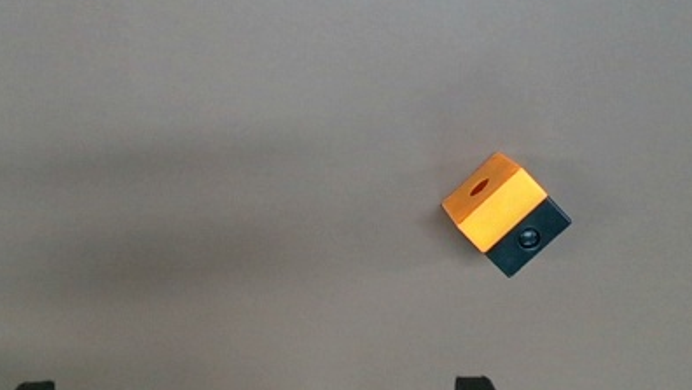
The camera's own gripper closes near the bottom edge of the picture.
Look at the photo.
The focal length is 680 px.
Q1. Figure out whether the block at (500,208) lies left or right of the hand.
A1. right

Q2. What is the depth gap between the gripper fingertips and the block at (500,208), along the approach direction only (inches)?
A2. 14.9

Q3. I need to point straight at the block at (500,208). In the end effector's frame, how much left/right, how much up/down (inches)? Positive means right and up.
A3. 6.9, -1.5

